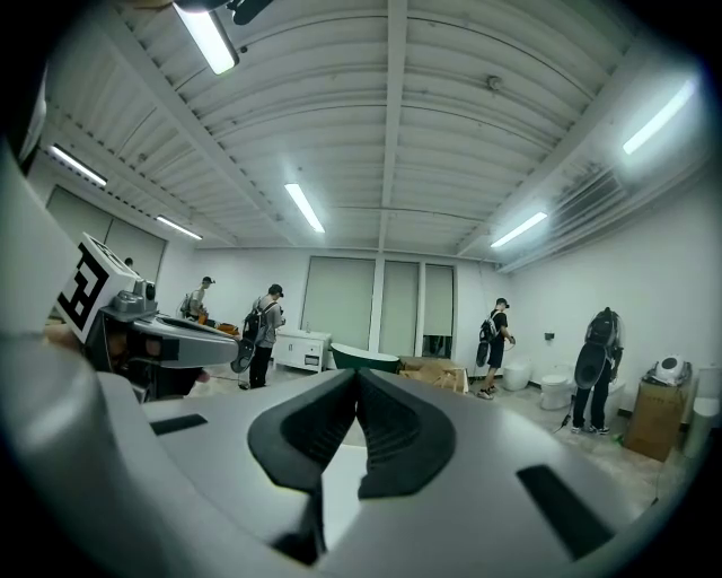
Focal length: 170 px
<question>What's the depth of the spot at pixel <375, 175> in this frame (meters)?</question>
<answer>Approximately 1.881 meters.</answer>
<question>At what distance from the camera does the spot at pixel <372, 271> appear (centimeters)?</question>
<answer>Approximately 385.1 centimeters.</answer>
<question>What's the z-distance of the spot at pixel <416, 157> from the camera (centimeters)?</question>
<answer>Approximately 154.2 centimeters.</answer>
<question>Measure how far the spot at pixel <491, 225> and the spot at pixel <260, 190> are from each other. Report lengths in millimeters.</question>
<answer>Approximately 3552 millimeters.</answer>
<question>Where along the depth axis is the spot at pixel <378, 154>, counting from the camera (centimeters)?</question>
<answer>Approximately 155.6 centimeters.</answer>
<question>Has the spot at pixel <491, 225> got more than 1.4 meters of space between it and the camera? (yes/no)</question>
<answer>Yes.</answer>
